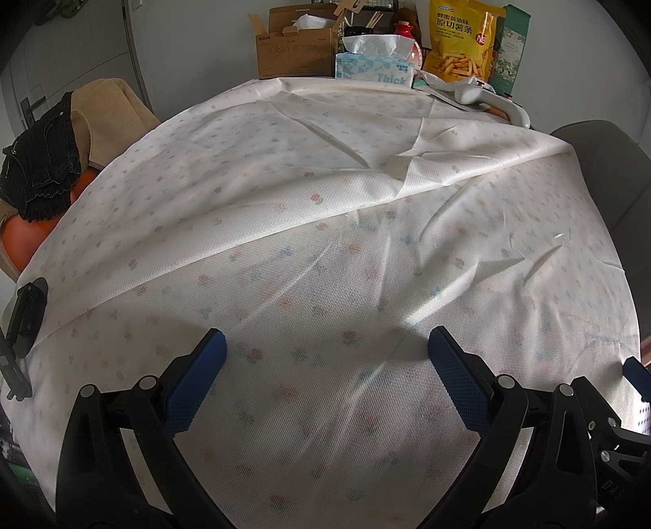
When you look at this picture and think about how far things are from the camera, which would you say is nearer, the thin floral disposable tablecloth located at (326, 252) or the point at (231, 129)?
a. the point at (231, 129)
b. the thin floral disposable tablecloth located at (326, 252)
b
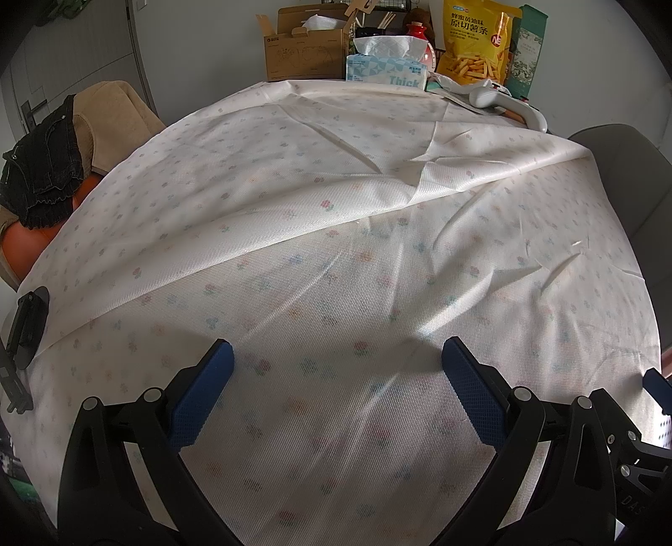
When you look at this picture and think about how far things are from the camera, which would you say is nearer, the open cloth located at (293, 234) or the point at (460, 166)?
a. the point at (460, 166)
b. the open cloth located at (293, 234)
b
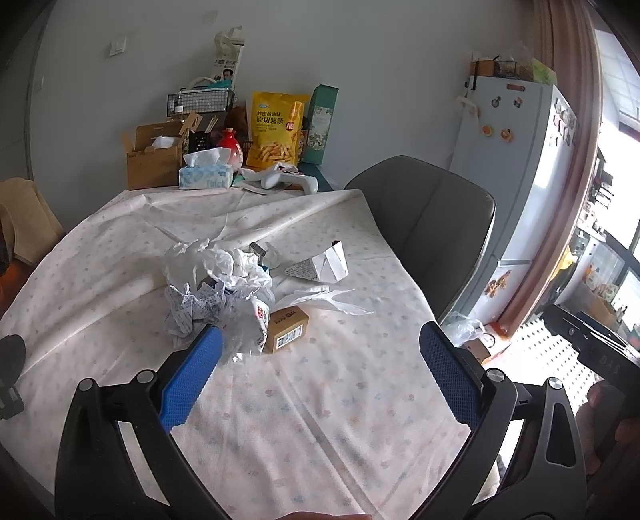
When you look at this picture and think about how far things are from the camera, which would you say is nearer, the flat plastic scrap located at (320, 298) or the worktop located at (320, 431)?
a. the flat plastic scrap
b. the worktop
b
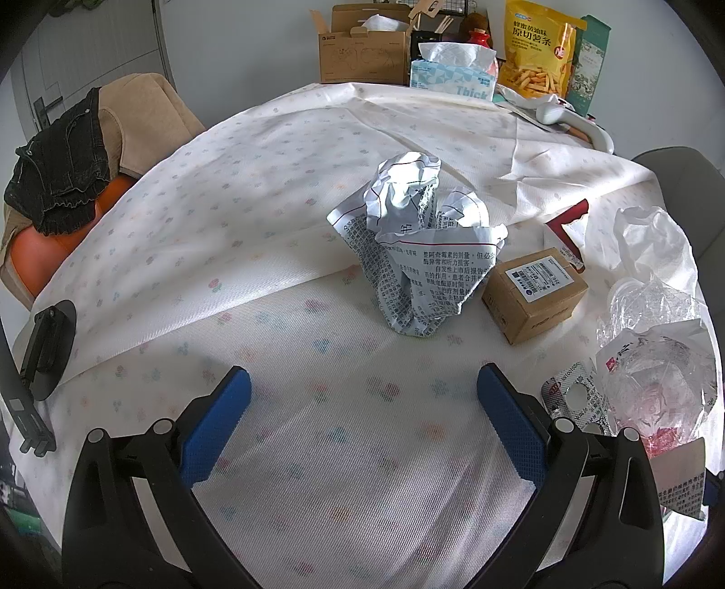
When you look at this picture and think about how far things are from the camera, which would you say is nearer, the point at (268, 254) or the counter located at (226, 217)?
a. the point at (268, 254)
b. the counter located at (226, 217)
a
